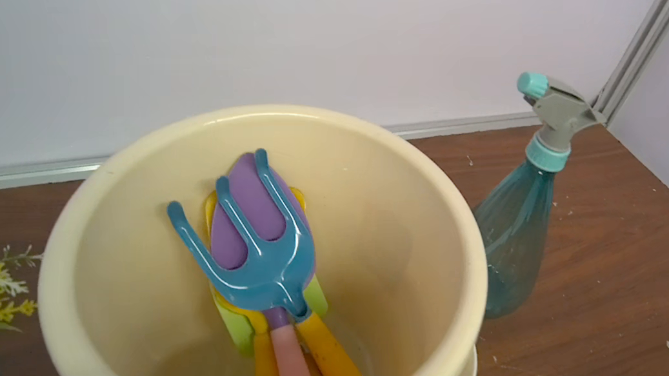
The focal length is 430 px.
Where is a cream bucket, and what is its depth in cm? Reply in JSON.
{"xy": [101, 310], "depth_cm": 20.1}
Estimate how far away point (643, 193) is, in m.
0.625
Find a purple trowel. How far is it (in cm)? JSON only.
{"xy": [251, 192], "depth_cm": 29.2}
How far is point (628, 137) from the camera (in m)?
0.767
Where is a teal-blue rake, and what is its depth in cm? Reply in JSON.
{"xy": [260, 278], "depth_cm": 28.8}
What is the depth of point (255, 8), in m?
0.460
